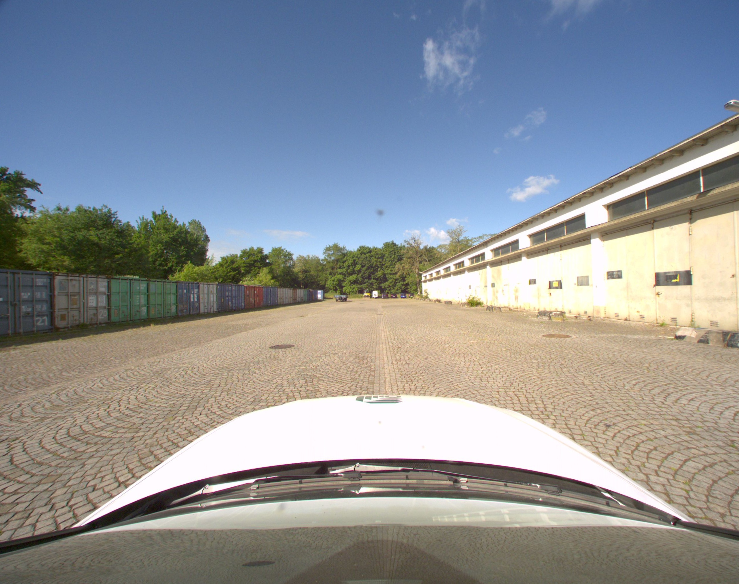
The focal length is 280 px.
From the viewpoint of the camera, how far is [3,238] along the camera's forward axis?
26.2 meters

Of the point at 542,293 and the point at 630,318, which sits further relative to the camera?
the point at 542,293

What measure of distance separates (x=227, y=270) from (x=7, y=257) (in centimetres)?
4214

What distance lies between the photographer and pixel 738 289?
747 centimetres

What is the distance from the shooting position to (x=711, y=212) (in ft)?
26.5

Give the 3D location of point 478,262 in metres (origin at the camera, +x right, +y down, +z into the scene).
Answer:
(9.63, -2.52, 25.59)

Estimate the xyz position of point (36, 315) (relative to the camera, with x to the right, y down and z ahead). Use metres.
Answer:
(-13.69, 0.99, 11.17)

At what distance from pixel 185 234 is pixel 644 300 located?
2327 inches

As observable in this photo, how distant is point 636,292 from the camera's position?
1045 centimetres

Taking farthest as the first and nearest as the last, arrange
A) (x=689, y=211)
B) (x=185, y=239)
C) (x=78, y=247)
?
(x=185, y=239) > (x=78, y=247) > (x=689, y=211)

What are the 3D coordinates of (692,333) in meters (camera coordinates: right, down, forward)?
(7.45, 0.99, 6.48)

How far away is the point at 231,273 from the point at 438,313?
6395 cm

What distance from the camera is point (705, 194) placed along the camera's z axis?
7.80m

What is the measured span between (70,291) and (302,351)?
505 inches

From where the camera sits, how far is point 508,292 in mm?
20859

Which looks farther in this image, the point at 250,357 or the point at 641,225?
the point at 641,225

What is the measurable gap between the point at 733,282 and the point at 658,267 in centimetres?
214

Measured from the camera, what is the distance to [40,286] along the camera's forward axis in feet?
37.4

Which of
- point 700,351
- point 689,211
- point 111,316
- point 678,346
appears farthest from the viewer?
point 111,316

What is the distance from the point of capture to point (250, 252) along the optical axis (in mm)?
71083

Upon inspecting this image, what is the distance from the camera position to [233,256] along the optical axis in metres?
73.3

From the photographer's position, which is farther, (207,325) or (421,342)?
(207,325)

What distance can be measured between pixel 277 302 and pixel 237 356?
33.6 meters
